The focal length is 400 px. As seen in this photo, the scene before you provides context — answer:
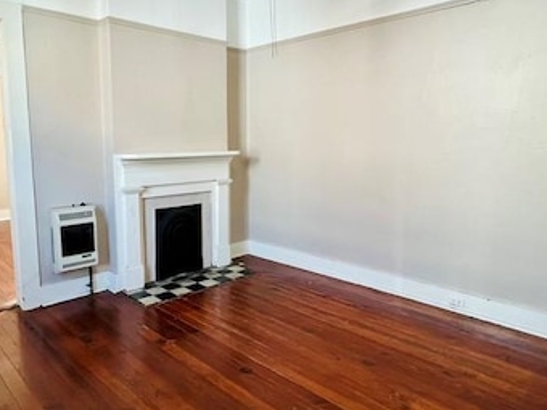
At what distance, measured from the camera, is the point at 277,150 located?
163 inches

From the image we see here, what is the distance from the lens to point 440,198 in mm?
3135

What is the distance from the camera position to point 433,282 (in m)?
3.25

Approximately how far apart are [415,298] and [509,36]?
2000 millimetres

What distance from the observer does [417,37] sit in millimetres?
3064

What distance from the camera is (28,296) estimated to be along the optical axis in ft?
9.85

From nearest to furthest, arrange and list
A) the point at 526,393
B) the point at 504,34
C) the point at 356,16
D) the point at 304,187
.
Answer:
the point at 526,393
the point at 504,34
the point at 356,16
the point at 304,187

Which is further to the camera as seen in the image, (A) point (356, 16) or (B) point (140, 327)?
(A) point (356, 16)

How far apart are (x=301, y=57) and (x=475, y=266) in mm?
2305

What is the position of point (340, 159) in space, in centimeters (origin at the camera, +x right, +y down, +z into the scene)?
(58, -42, 365)

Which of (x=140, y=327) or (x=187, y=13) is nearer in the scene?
(x=140, y=327)

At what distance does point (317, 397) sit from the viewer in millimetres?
2125

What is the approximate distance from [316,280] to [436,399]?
1.70 metres

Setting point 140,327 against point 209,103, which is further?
point 209,103

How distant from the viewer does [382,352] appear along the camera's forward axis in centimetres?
257

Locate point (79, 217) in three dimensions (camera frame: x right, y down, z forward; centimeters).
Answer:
(-154, 9, 310)

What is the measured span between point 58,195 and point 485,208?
318 centimetres

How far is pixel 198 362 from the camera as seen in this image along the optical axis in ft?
7.83

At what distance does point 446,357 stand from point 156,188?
2.49m

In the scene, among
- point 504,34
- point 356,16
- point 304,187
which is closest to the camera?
point 504,34

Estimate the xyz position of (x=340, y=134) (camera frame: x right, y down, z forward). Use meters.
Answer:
(0.58, -0.65, 3.62)

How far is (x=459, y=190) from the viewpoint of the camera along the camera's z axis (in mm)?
3036

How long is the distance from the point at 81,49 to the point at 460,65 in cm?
289
